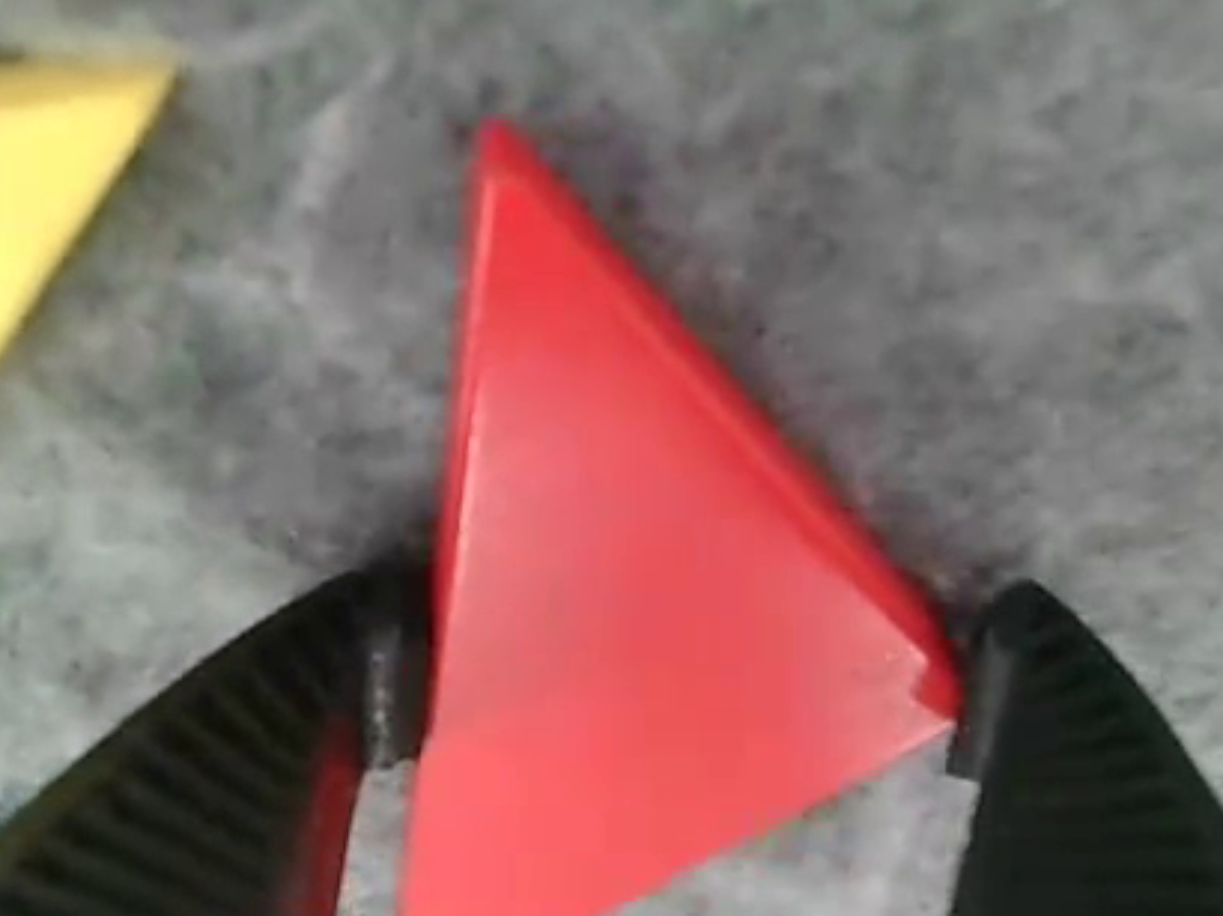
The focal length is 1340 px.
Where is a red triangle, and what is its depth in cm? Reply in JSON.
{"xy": [684, 651], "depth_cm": 11.7}
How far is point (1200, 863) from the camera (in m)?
0.09
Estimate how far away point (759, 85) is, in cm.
9.5
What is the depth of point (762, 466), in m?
0.11
